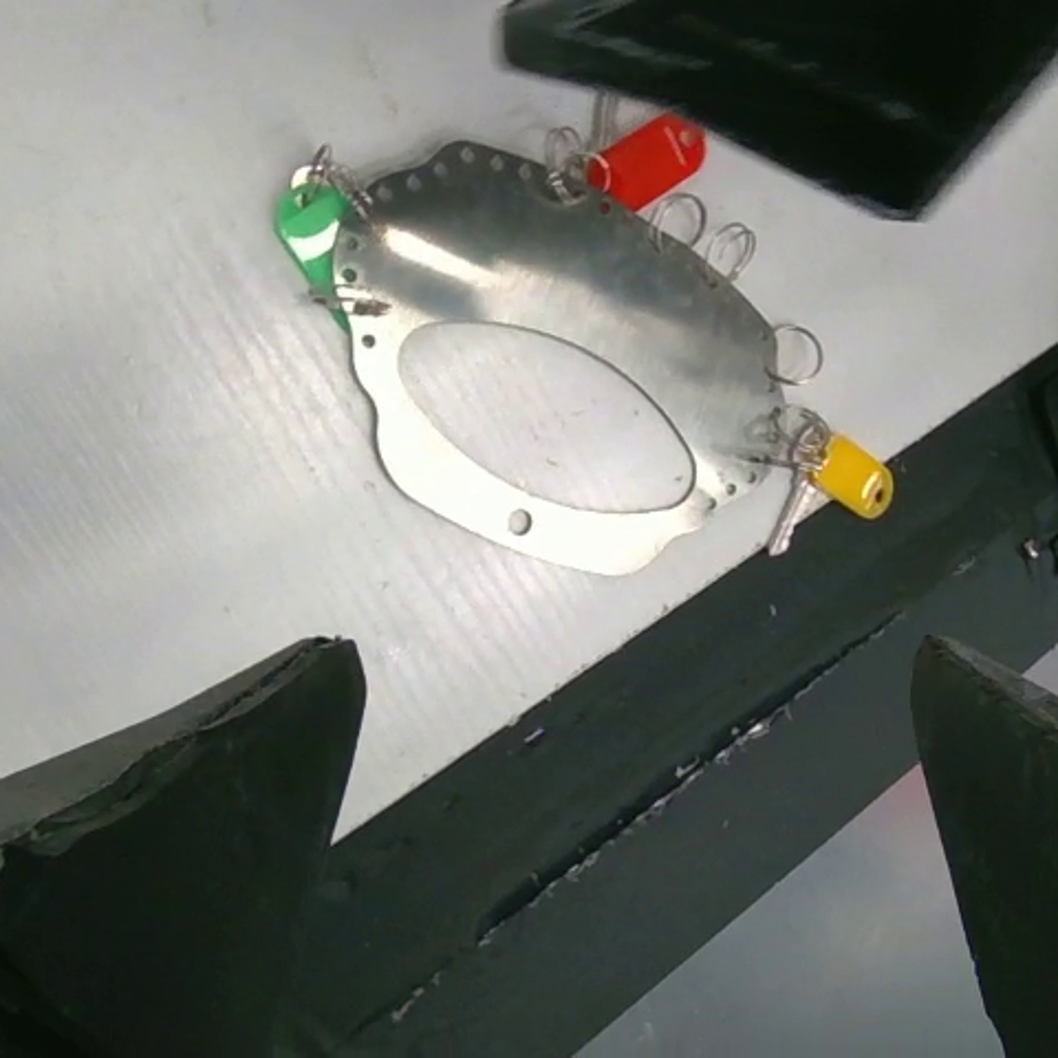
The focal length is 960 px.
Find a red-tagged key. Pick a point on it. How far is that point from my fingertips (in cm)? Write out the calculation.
Where the fingertips would meet: pixel (631, 657), depth ~ 14.9 cm
Red-tagged key: pixel (657, 155), depth ~ 32.2 cm
Ahead = object depth - fingertip depth = 32.2 - 14.9 = 17.3 cm
Right of the fingertips ~ 0.7 cm
Down from the fingertips ~ -14.8 cm
Distance = sqrt(ahead**2 + right**2 + down**2) = sqrt(17.3**2 + 0.7**2 + (-14.8)**2) = 22.8 cm
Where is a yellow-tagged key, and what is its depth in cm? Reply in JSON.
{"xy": [851, 479], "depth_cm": 37.3}
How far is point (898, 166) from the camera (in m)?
0.162
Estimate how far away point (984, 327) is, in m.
0.404
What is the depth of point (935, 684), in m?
0.136
